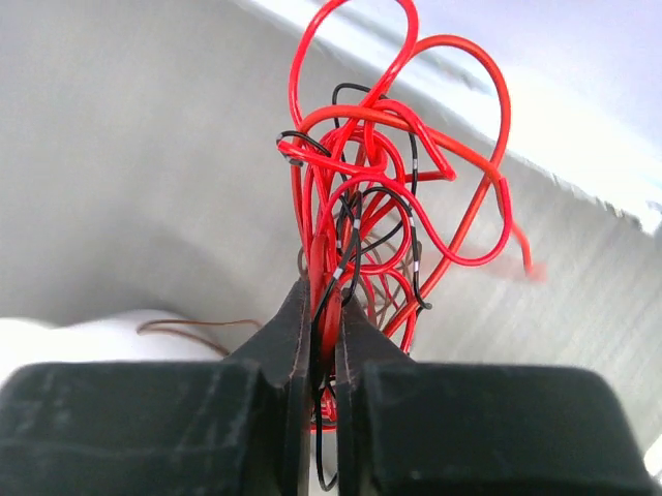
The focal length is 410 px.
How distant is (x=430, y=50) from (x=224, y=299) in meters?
0.267

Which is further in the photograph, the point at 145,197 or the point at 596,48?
the point at 145,197

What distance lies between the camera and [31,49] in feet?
1.248

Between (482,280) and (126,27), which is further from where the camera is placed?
(126,27)

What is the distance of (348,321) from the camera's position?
4.22 inches

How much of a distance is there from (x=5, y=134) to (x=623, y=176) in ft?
1.789

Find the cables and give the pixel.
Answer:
[393,207]

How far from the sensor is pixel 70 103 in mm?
376

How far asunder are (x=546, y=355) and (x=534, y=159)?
151 mm

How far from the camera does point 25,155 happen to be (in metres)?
0.388

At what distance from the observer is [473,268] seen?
316mm

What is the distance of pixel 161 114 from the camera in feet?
1.178

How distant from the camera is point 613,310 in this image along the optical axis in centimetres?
29.9

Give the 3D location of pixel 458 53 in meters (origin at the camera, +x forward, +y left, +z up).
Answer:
(0.307, -0.096, 0.148)

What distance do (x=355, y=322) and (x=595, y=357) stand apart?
28.3cm

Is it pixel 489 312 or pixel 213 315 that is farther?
pixel 213 315

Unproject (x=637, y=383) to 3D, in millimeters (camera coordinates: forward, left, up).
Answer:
(299, -228, -102)

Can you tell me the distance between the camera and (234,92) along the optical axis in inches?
13.62
